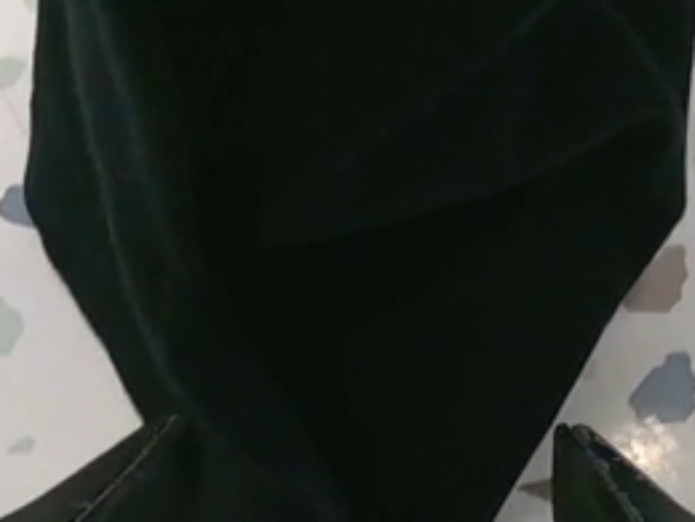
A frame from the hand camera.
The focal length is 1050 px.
**Looking at this photo, what's the depth of point (669, 215)?**
9.2 in

**Guess how far point (6, 97) is from the lens.**
10.1 in

**I'd like to know the distance between point (570, 327) and point (65, 311).**
4.2 in

**If I'm looking through this camera, how far away is point (65, 311)?**
8.9 in

**Range to point (356, 368)?**
8.3 in

